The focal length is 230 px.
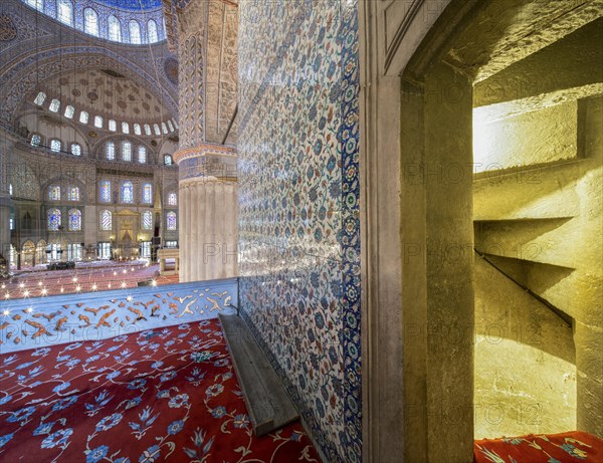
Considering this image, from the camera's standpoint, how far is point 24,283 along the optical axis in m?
8.61

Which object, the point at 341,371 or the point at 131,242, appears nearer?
the point at 341,371

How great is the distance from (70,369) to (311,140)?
2.72 m

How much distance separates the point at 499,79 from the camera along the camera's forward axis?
1592 mm

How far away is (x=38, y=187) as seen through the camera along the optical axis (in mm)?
15516

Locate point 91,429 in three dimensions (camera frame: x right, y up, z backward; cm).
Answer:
(-124, -118, -139)

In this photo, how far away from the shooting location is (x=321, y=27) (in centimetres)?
124

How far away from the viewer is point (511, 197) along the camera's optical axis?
1.98 metres

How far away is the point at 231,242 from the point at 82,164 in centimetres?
1963

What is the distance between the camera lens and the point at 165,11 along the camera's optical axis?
19.0 ft

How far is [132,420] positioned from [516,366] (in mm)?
3659

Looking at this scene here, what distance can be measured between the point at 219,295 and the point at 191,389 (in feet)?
5.08

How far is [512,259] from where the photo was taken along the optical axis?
8.62 ft

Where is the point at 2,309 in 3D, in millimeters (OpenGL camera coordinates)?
(-2927, -767, -2297)

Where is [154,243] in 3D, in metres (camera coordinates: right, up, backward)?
(-12.36, -1.01, -19.69)

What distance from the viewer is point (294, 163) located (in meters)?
1.49

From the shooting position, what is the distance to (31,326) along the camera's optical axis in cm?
236

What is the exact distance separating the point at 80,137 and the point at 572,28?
24.6 m

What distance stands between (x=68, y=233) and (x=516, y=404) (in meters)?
24.1

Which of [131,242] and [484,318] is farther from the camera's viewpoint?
[131,242]

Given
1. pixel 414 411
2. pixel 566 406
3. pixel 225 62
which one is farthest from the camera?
pixel 225 62

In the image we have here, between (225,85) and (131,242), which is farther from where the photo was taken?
(131,242)

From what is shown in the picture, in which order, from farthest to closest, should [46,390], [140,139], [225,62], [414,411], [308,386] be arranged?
1. [140,139]
2. [225,62]
3. [46,390]
4. [308,386]
5. [414,411]
